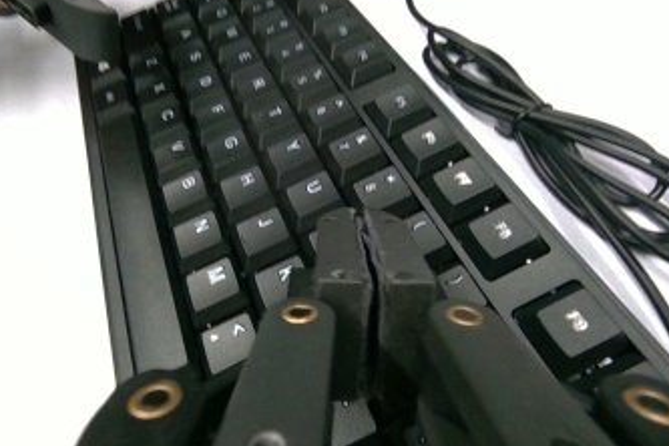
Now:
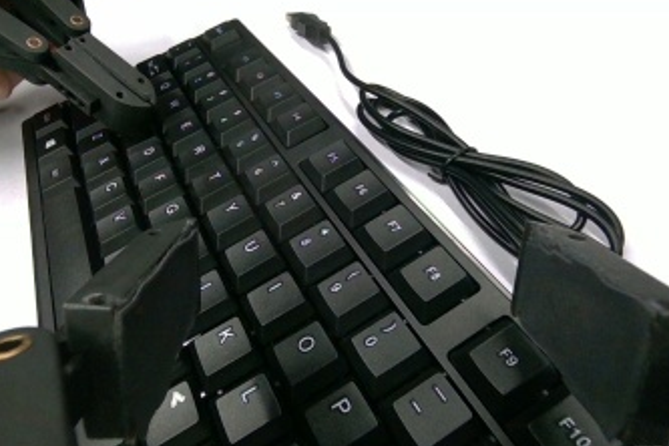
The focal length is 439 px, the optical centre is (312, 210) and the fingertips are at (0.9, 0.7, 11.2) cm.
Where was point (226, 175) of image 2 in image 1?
[286, 112]
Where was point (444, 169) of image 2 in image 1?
[516, 124]
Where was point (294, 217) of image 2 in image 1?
[358, 162]
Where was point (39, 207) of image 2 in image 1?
[94, 130]
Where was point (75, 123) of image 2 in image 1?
[128, 46]
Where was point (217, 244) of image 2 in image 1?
[278, 181]
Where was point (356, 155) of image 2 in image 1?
[425, 102]
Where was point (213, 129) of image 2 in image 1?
[273, 63]
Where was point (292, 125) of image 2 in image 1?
[357, 64]
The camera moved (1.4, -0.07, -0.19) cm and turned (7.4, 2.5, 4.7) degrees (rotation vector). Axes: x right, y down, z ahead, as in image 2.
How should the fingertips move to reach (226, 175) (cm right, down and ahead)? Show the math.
Match in image 1: (286, 112)
Lens distortion: small
With the camera's turn undone = (286, 112) rotated by (-7.4, -2.5, -4.7) degrees = (262, 173)
Parallax in x = 262 − 226 = 36 px
Pixels from centre = 262 − 312 = -50 px
Depth = (focal length × move right − pixels from centre × move ahead) / parallax = (439 × 1.4 − (-50) × (-0.19)) / 36 = (614.6 − 9.5) / 36 = 605.1 / 36 = 16.8 cm
Right of the camera = (x − centre x) × depth / focal length = (226 − 312) × 16.8 / 439 = -3.3 cm
Down from the camera = (y − centre y) × depth / focal length = (175 − 210) × 16.8 / 439 = -1.3 cm
From the fingertips = (right, down, depth) − fingertips = (-3.3, -1.3, 16.8) − (0.9, 0.7, 11.2) = (-4.2, -2.0, 5.6) cm
Would the fingertips close on that exact spot? no
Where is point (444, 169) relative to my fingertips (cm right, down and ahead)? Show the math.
Match in image 1: (516, 124)
Lens distortion: small
With the camera's turn undone = (516, 124) rotated by (-7.4, -2.5, -4.7) degrees = (485, 168)
Parallax in x = 485 − 444 = 41 px
Pixels from centre = 485 − 312 = 173 px
Depth = (focal length × move right − pixels from centre × move ahead) / parallax = (439 × 1.4 − 173 × (-0.19)) / 41 = (614.6 − (-32.87)) / 41 = 647.47 / 41 = 15.8 cm
Right of the camera = (x − centre x) × depth / focal length = (444 − 312) × 15.8 / 439 = 4.8 cm
Down from the camera = (y − centre y) × depth / focal length = (169 − 210) × 15.8 / 439 = -1.5 cm
From the fingertips = (right, down, depth) − fingertips = (4.8, -1.5, 15.8) − (0.9, 0.7, 11.2) = (3.9, -2.2, 4.6) cm
Would the fingertips close on that exact spot? no
